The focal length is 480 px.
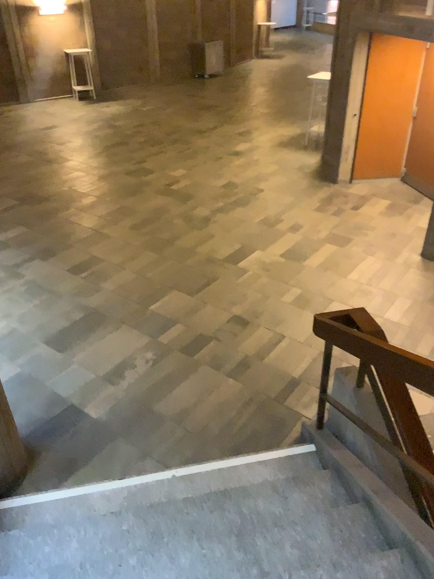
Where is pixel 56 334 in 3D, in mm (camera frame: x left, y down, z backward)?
(1412, 456, -4250)

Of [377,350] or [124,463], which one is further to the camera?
[124,463]

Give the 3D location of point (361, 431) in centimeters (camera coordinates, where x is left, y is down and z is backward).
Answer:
(-86, 88, -284)

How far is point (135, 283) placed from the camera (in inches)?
197

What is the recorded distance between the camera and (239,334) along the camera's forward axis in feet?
13.9

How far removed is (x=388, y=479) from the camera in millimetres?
2539

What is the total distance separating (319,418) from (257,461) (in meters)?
0.46

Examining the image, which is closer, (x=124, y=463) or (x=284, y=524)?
(x=284, y=524)

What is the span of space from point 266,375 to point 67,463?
1592 mm

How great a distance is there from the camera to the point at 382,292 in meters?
4.78

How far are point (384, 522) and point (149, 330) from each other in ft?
8.46

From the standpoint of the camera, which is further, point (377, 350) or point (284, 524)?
point (284, 524)

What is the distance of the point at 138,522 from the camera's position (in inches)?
96.6

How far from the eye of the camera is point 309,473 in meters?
2.76

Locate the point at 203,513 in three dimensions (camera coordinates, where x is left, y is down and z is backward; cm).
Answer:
(7, 119, -249)

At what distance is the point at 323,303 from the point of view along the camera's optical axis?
15.1 feet

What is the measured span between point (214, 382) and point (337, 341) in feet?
4.88

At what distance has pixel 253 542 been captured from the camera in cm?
221

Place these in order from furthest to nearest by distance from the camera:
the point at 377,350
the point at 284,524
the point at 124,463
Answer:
the point at 124,463, the point at 284,524, the point at 377,350

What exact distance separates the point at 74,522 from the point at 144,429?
0.89 meters

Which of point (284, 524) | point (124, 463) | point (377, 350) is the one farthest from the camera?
point (124, 463)

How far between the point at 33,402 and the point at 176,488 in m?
1.39

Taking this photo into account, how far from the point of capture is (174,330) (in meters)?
4.29
